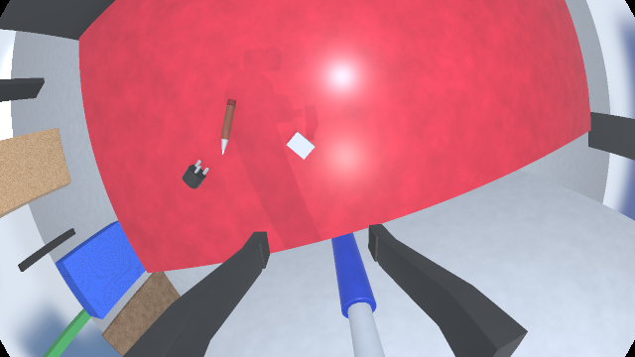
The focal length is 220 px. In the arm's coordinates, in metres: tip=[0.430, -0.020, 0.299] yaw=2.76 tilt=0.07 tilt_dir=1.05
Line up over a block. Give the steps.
Block: pixel (301, 145)
Spot straight below the gripper: (315, 163)
Offset right in the picture ≈ -0.023 m
Offset up in the picture ≈ 0.037 m
Picture right, in the arm's axes = (cos(yaw), sin(yaw)) = (cos(2.76), sin(2.76)) = (-0.928, 0.372)
Picture up, in the arm's axes = (-sin(yaw), cos(yaw)) = (-0.372, -0.928)
Move = offset right × picture right + offset up × picture up = -0.023 × (-0.928, 0.372) + 0.037 × (-0.372, -0.928) = (0.008, -0.043) m
New position = tip + move = (0.430, -0.020) + (0.008, -0.043) = (0.438, -0.063) m
Length of the move = √(0.008² + (-0.043)²) = 0.044 m
Lined up before the move (within 0.02 m)? 0.044 ≥ 0.02, so no
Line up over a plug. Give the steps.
Plug: pixel (194, 176)
Spot straight below the gripper: (315, 163)
Offset right in the picture ≈ -0.223 m
Offset up in the picture ≈ 0.001 m
Picture right, in the arm's axes = (cos(yaw), sin(yaw)) = (cos(2.76), sin(2.76)) = (-0.928, 0.372)
Picture up, in the arm's axes = (-sin(yaw), cos(yaw)) = (-0.372, -0.928)
Move = offset right × picture right + offset up × picture up = -0.223 × (-0.928, 0.372) + 0.001 × (-0.372, -0.928) = (0.207, -0.084) m
New position = tip + move = (0.430, -0.020) + (0.207, -0.084) = (0.637, -0.104) m
Length of the move = √(0.207² + (-0.084)²) = 0.223 m
Lined up before the move (within 0.02 m)? 0.223 ≥ 0.02, so no
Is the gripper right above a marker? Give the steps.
Marker: pixel (227, 123)
Spot straight below the gripper: (315, 163)
Offset right in the picture ≈ -0.152 m
Offset up in the picture ≈ 0.088 m
Picture right, in the arm's axes = (cos(yaw), sin(yaw)) = (cos(2.76), sin(2.76)) = (-0.928, 0.372)
Picture up, in the arm's axes = (-sin(yaw), cos(yaw)) = (-0.372, -0.928)
Move = offset right × picture right + offset up × picture up = -0.152 × (-0.928, 0.372) + 0.088 × (-0.372, -0.928) = (0.108, -0.138) m
New position = tip + move = (0.430, -0.020) + (0.108, -0.138) = (0.538, -0.158) m
Length of the move = √(0.108² + (-0.138)²) = 0.175 m
Lined up (within 0.02 m)? 0.175 ≥ 0.02, so no
